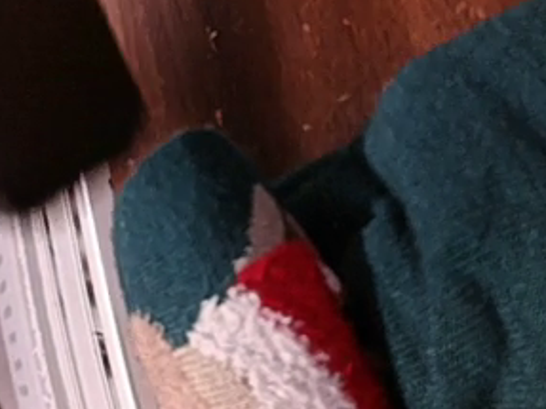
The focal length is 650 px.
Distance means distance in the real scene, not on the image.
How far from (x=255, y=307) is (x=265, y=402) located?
0.011 metres

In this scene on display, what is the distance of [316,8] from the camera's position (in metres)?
0.100

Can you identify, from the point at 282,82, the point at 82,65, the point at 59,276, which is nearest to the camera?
the point at 82,65

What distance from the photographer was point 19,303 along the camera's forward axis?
241 mm

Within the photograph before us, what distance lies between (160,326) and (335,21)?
0.172 ft

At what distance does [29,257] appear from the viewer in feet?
0.740

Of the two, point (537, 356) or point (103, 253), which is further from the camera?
point (103, 253)

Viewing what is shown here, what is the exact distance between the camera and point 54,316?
217 millimetres

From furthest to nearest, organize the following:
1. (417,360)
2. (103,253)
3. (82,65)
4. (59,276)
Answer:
(59,276) > (103,253) > (417,360) > (82,65)

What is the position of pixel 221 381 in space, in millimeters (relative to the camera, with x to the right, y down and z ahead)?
(-6, 21, 75)

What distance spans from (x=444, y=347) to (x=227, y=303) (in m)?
0.025

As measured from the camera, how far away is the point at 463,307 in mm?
69

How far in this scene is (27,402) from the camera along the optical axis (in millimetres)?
250

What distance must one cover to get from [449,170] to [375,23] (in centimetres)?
3.1

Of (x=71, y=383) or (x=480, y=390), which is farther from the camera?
(x=71, y=383)

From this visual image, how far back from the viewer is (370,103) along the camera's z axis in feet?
0.306

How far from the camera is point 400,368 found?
7.4 centimetres

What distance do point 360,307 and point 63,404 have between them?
0.171 meters

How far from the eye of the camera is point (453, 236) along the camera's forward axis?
7.0 cm

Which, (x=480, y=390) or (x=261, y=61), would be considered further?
(x=261, y=61)

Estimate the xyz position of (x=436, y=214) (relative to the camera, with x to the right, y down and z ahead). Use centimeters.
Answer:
(1.9, 0.1, 7.2)

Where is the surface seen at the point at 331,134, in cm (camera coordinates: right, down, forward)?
(0.9, -1.1, 10.0)
